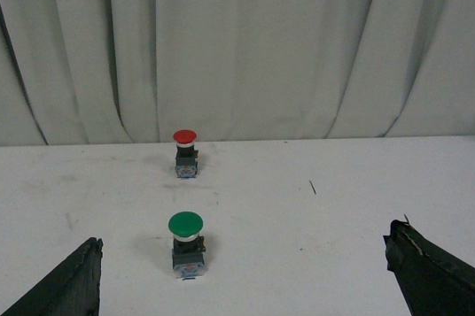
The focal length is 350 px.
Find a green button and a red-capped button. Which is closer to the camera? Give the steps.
Green button: pixel (185, 224), depth: about 38.4 cm
Red-capped button: pixel (185, 135), depth: about 56.9 cm
Comparison: 38.4 < 56.9
Answer: green button
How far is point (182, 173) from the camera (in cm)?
59.1
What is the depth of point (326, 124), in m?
0.68
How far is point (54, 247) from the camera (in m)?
0.47
